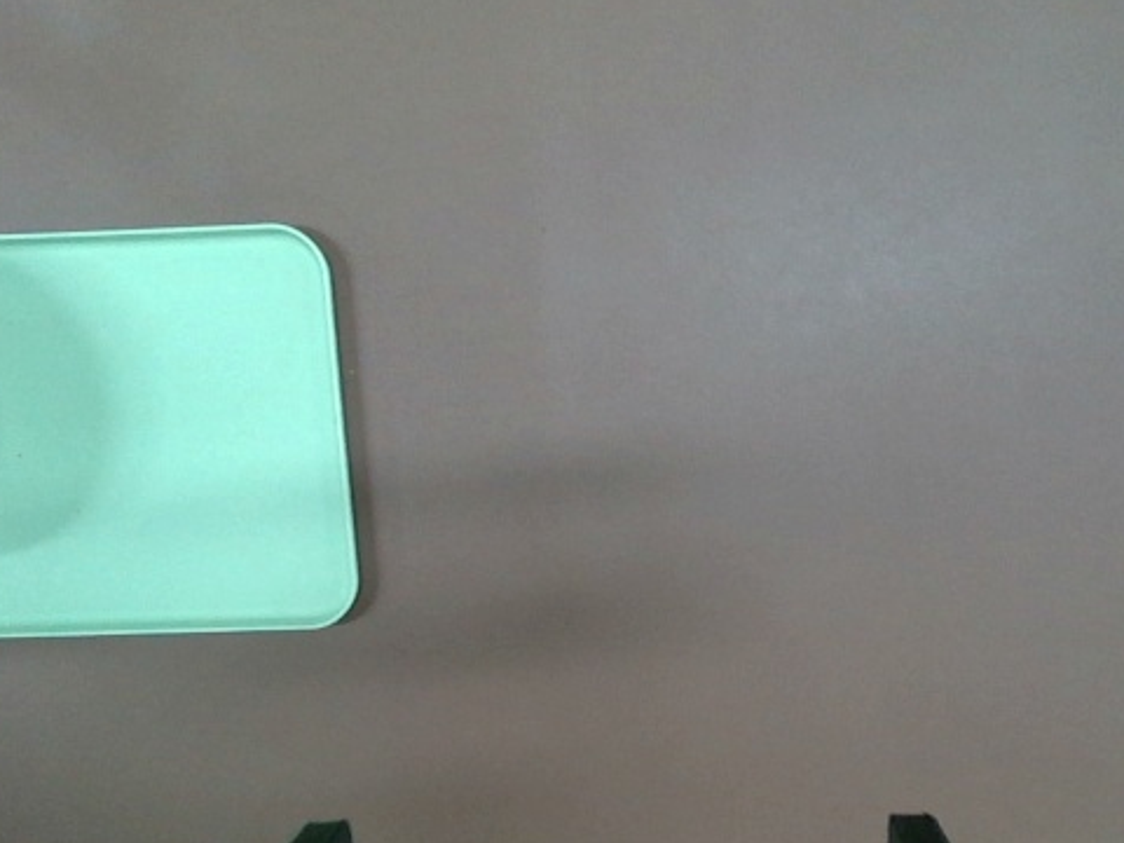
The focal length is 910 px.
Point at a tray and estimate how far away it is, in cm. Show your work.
Position in the image: (139, 460)
Opposite edges: (132, 233), (143, 631)
Size in the image = sqrt((143 - 132)**2 + (631 - 233)**2) = 398 px
Real size ~ 26.6 cm
Distance from the camera = focal length * real size / size in the image = 910 * 26.6 / 398 = 60.8 cm
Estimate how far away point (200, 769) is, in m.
0.645
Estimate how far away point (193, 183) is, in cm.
57.5
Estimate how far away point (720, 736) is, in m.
0.631
